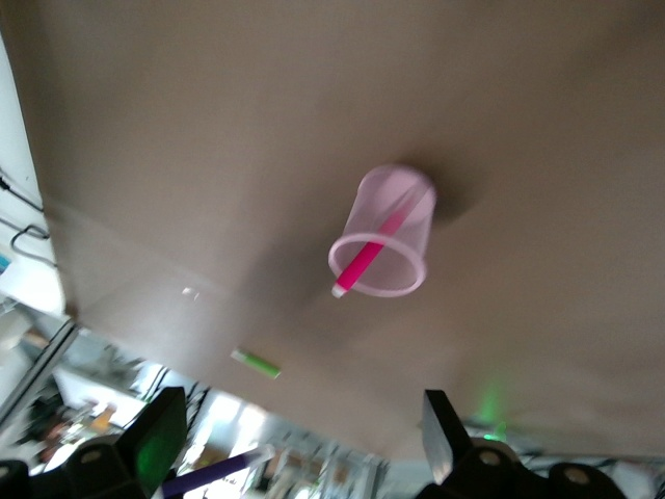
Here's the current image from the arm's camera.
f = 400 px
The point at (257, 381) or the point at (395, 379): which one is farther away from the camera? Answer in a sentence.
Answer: The farther one is the point at (257, 381).
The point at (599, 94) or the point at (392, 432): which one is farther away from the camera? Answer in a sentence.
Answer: The farther one is the point at (392, 432).
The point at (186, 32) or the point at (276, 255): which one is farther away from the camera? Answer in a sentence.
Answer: The farther one is the point at (276, 255).
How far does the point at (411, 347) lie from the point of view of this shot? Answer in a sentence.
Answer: That's 69.7 centimeters.
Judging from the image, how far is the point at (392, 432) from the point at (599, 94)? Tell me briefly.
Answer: roughly 109.0 centimeters
